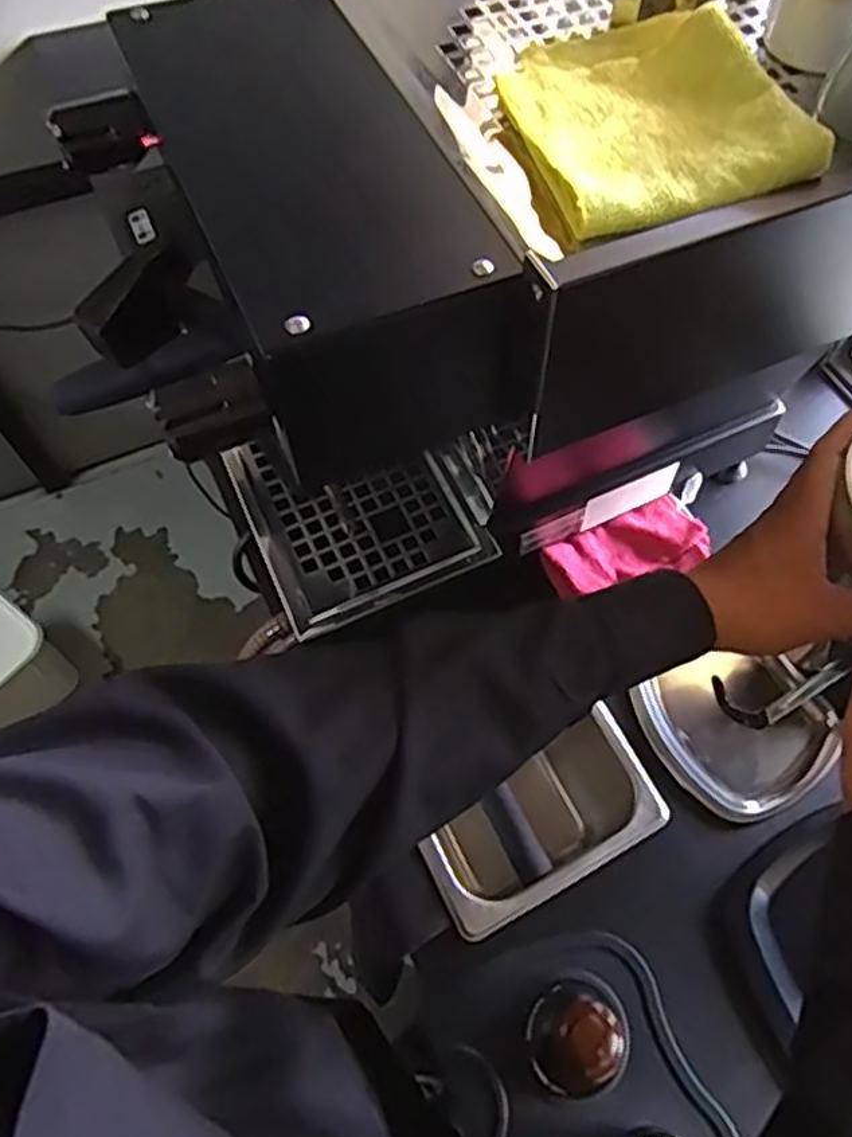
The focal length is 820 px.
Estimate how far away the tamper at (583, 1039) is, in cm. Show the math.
Edge pixels: (577, 981), (577, 1099)
Actual size ≈ 7.2 cm
Apparent size = 1099 - 981 = 118 px
Depth = focal length · actual size / apparent size = 820 · 7.2 / 118 = 50.0 cm
